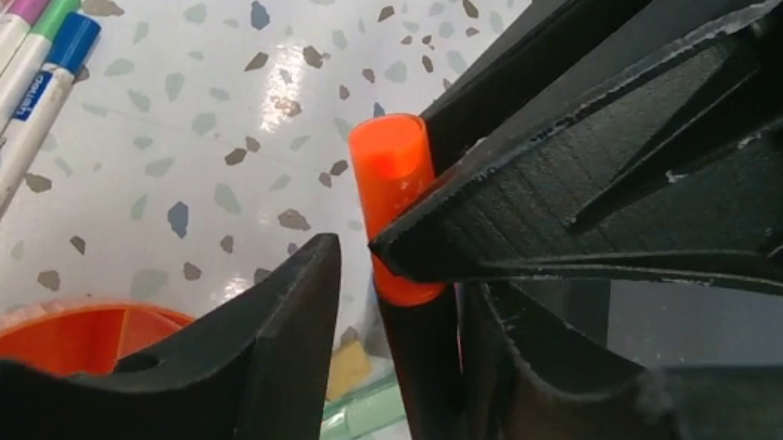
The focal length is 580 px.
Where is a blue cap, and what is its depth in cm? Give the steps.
Pixel: (79, 33)
Edge pixels: (61, 67), (86, 16)
Size in pixels = sqrt((86 - 61)**2 + (67 - 16)**2) = 57 px
Actual size ~ 3.0 cm
Depth = focal length * actual size / size in pixels = 580 * 3.0 / 57 = 30.5 cm
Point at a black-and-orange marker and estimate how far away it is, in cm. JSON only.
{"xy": [390, 149], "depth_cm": 10.7}
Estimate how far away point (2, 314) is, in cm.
27.2
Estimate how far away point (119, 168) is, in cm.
31.0
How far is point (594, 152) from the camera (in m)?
0.103
